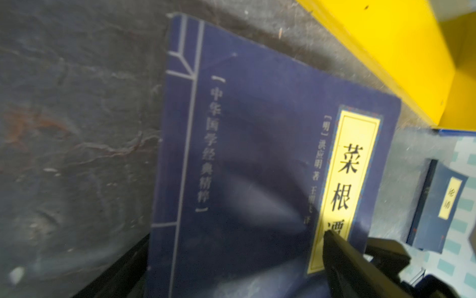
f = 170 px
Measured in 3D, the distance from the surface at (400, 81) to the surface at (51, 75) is 30.1 cm.
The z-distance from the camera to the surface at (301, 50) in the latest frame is 12.2 cm.
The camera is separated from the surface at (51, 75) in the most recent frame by 6.4 cm.
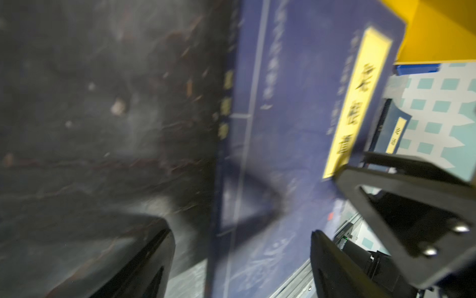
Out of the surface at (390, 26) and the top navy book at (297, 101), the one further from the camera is the surface at (390, 26).
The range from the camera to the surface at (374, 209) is 12.4 cm.
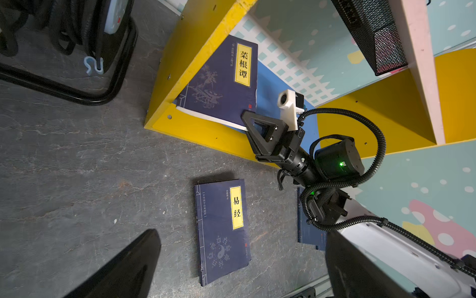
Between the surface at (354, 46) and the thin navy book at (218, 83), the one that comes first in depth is the thin navy book at (218, 83).
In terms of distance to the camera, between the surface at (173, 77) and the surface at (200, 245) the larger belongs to the surface at (200, 245).
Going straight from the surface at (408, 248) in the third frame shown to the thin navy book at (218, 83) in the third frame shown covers 38.8 cm.
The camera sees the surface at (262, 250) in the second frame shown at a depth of 11.4 cm.
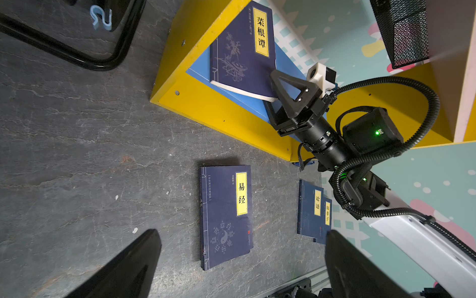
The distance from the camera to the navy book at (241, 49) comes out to 27.0 cm.
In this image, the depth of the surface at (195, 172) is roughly 37.7 cm.
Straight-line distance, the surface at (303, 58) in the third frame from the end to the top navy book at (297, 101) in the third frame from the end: 1.7 cm.
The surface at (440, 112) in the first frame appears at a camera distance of 29.6 cm.
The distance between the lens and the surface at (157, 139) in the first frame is 8.6 cm.
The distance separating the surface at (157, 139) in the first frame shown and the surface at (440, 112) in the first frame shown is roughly 45.9 cm.
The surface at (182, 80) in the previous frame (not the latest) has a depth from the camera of 21.6 cm.
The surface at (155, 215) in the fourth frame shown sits 31.0 cm from the camera.
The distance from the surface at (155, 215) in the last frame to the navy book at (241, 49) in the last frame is 30.8 cm.
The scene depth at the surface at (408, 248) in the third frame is 26.8 cm.
